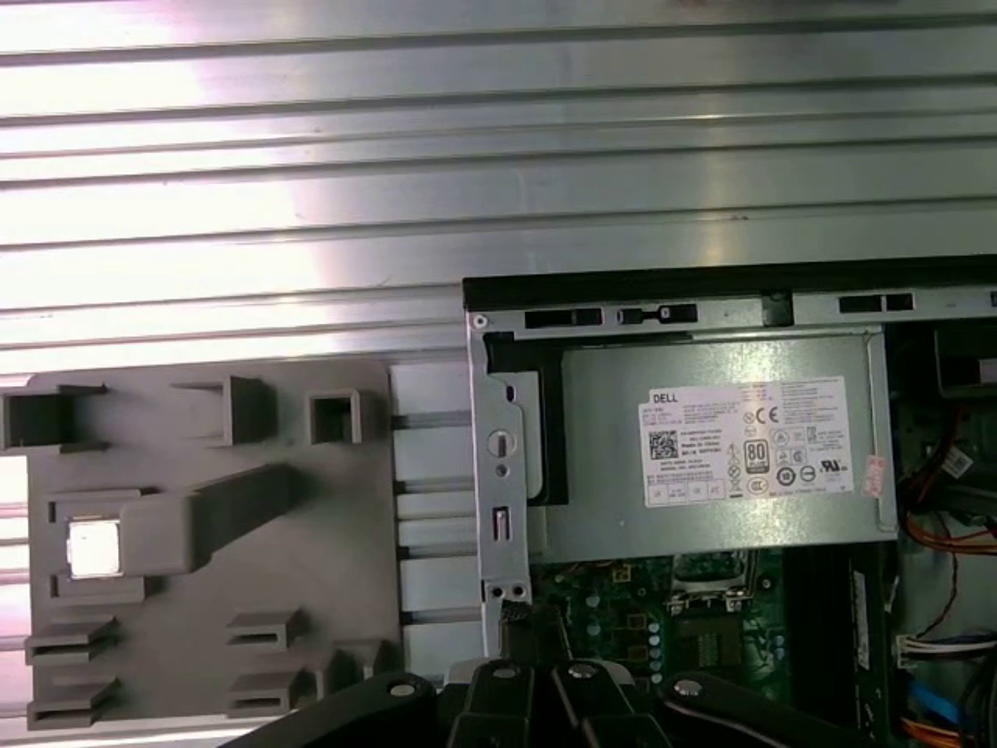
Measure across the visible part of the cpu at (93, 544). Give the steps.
True size ≈ 3.4 cm
Opposite edges: (92, 519), (95, 578)
Size in pixels = √((95 − 92)² + (578 − 519)²) = 59 px
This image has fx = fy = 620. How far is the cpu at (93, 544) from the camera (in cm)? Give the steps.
Distance = focal length × true size ÷ size in pixels = 620 × 3.4 ÷ 59 = 35.7 cm
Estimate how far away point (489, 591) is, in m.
0.205
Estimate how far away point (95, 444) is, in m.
0.358
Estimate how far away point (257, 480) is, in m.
0.326
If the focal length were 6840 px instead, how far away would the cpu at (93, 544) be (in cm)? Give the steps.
Distance = focal length × true size ÷ size in pixels = 6840 × 3.4 ÷ 59 = 394.2 cm
